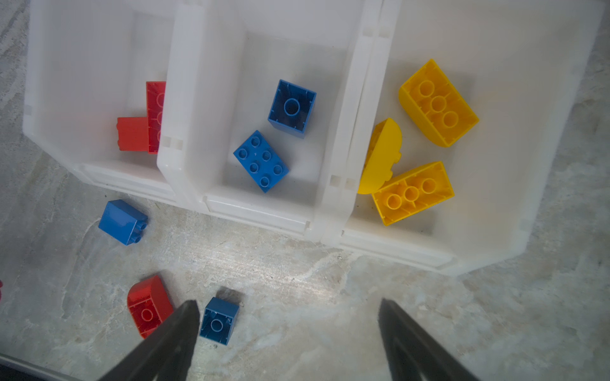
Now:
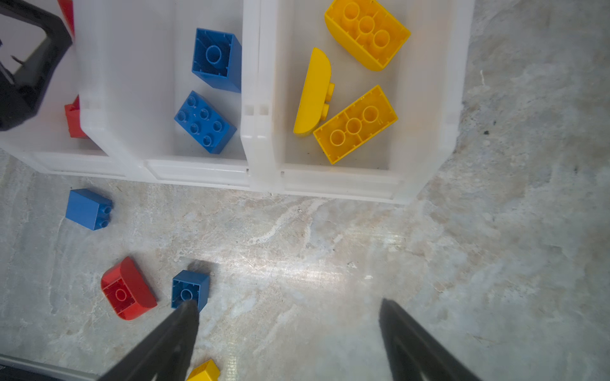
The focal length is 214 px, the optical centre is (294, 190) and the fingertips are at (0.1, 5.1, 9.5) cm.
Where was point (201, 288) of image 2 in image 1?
[233, 320]
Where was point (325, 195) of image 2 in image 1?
[375, 255]
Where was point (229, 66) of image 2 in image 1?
[306, 121]
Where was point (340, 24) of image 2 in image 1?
[414, 99]
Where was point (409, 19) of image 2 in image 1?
[476, 104]
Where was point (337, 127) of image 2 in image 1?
[395, 192]
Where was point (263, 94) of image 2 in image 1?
[352, 169]
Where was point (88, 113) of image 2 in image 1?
[167, 151]
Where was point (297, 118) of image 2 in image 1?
[362, 179]
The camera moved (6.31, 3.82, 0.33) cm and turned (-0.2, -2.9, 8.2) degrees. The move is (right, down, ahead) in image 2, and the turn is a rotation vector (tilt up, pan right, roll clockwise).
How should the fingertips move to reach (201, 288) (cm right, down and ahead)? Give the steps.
Same point in image 1: (233, 320)
Lens distortion: small
Corrected for the turn = (233, 320) rotated by (0.2, 2.9, -8.2) degrees = (263, 324)
Parallax in x = 263 - 201 = 62 px
Pixels from centre = 263 - 294 = -31 px
Depth = (focal length · move right - pixels from centre · move ahead) / parallax = (214 · 6.31 - (-31) · 0.33) / 62 = (1350.34 - (-10.23)) / 62 = 1360.57 / 62 = 21.9 cm
Right of the camera ≈ -9.4 cm
Down from the camera ≈ 9.3 cm
Offset = (right, down, depth) - fingertips = (-9.4, 9.3, 21.9) - (0.1, 5.1, 9.5) = (-9.5, 4.2, 12.4) cm
Between the fingers? no
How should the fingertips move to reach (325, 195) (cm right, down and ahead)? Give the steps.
Same point in image 1: (375, 255)
Lens distortion: small
Corrected for the turn = (375, 255) rotated by (0.2, 2.9, -8.2) degrees = (396, 242)
Parallax in x = 396 - 325 = 71 px
Pixels from centre = 396 - 294 = 102 px
Depth = (focal length · move right - pixels from centre · move ahead) / parallax = (214 · 6.31 - 102 · 0.33) / 71 = (1350.34 - 33.66) / 71 = 1316.68 / 71 = 18.5 cm
Right of the camera = (x - centre x) · depth / focal length = (325 - 294) · 18.5 / 214 = 2.7 cm
Down from the camera = (y - centre y) · depth / focal length = (195 - 190) · 18.5 / 214 = 0.4 cm
Offset = (right, down, depth) - fingertips = (2.7, 0.4, 18.5) - (0.1, 5.1, 9.5) = (2.6, -4.7, 9.0) cm
Between the fingers? no
